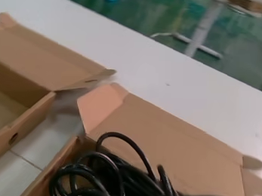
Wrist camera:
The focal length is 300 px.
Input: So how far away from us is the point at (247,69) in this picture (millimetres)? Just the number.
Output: 2467
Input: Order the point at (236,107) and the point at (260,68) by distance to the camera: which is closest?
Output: point at (236,107)
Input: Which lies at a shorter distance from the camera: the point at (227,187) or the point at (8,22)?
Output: point at (227,187)
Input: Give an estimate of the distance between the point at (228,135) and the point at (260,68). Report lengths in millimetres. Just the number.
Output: 2223
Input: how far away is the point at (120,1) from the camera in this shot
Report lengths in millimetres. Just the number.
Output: 2851
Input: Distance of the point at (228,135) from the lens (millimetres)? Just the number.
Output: 576
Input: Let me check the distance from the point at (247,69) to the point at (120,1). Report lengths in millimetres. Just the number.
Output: 1320
